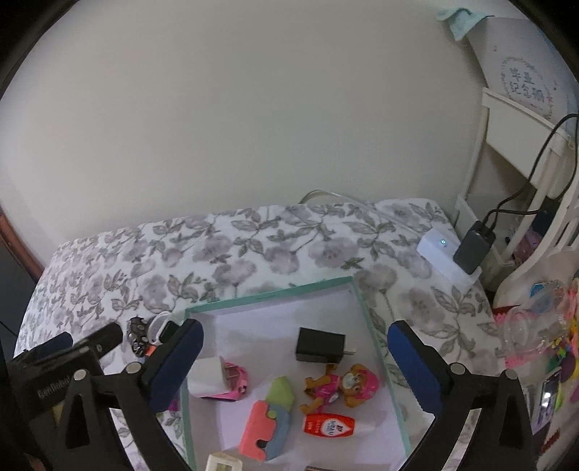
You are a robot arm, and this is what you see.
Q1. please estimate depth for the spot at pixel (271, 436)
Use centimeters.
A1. The depth is 17.1 centimeters.

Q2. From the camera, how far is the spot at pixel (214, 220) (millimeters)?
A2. Approximately 432 millimeters.

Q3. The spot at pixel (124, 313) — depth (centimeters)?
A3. Somewhere near 30.6 centimeters.

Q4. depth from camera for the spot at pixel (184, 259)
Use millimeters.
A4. Around 371 millimeters.

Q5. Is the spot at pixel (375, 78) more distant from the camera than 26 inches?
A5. no

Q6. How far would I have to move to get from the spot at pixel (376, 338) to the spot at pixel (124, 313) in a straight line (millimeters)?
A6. It's about 404 millimeters.

